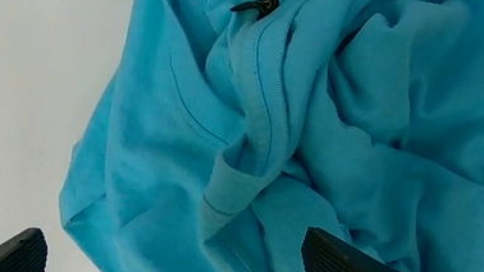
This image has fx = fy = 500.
distance from fingertips to the fabric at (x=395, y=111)?
[A] 10.0 cm
[B] 19.9 cm
[C] 5.0 cm
[D] 2.5 cm
Answer:
[A]
